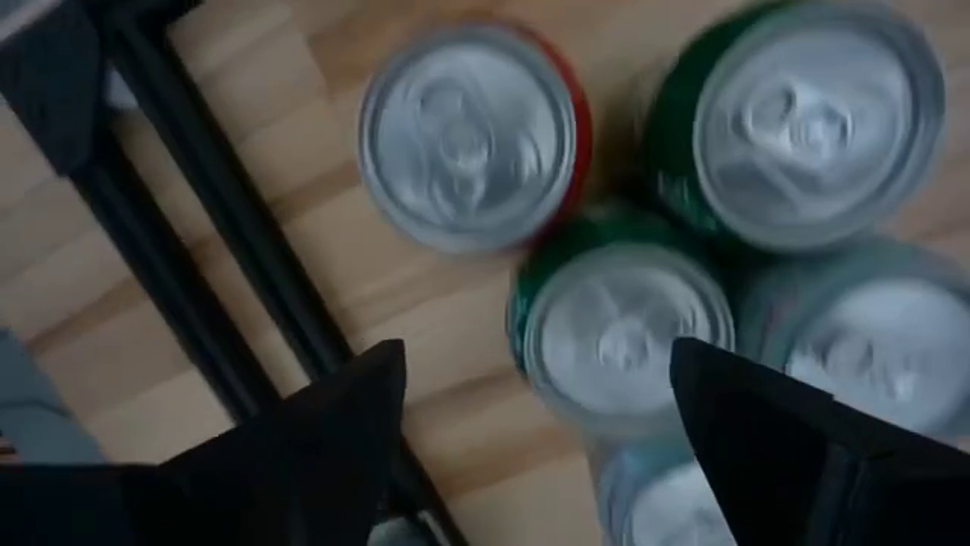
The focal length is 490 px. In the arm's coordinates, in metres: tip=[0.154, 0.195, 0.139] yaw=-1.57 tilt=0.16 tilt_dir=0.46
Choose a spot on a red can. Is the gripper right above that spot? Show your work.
Red can: pixel (470, 137)
Going straight down, the gripper lands at: (532, 332)
Gap right in the picture ≈ -0.016 m
Gap up in the picture ≈ 0.050 m
Picture right, in the arm's axes = (cos(yaw), sin(yaw)) = (cos(-1.57), sin(-1.57)) = (0.001, -1.000)
Picture up, in the arm's axes = (-sin(yaw), cos(yaw)) = (1.000, 0.001)
Move = gap right × picture right + gap up × picture up = -0.016 × (0.001, -1.000) + 0.050 × (1.000, 0.001) = (0.050, 0.016) m
Goal = tip + move = (0.154, 0.195) + (0.050, 0.016) = (0.204, 0.211) m
Length of the move = √(0.050² + 0.016²) = 0.052 m
Lined up (within 0.02 m)? 0.052 ≥ 0.02, so no
